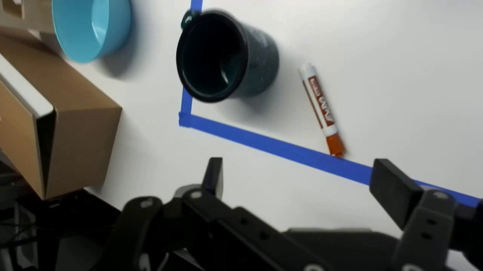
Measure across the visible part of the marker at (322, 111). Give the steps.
True size ≈ 12.5 cm
Opposite edges: (304, 64), (340, 157)
Size in pixels = √((340 - 304)² + (157 - 64)²) = 100 px
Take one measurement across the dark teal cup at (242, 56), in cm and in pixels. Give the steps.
True size ≈ 13.0 cm
Opposite edges: (176, 56), (278, 56)
Size in pixels = 278 - 176 = 102 px
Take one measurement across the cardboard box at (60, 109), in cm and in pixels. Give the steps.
True size ≈ 31.1 cm
Opposite edges: (60, 57), (60, 195)
Size in pixels = 195 - 57 = 138 px
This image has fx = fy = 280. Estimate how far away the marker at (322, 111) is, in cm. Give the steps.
Distance = focal length × true size / size in pixels = 280 × 12.5 / 100 = 35.0 cm
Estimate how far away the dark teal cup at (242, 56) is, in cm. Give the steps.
Distance = focal length × true size / size in pixels = 280 × 13.0 / 102 = 35.7 cm
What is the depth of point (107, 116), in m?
0.552
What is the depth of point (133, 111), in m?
0.549
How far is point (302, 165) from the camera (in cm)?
38.3
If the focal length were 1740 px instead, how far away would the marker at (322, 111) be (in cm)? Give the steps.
Distance = focal length × true size / size in pixels = 1740 × 12.5 / 100 = 217.5 cm
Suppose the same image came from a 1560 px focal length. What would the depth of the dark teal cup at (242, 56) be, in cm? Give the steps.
Distance = focal length × true size / size in pixels = 1560 × 13.0 / 102 = 198.8 cm
